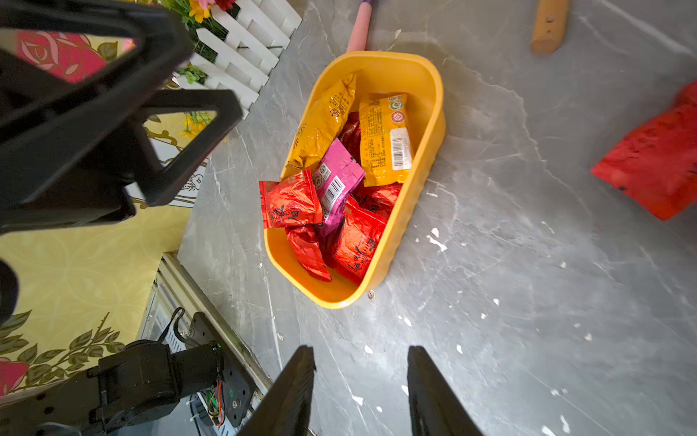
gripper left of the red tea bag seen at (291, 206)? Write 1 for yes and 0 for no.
0
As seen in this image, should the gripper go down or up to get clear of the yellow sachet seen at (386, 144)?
down
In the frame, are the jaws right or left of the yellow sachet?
left
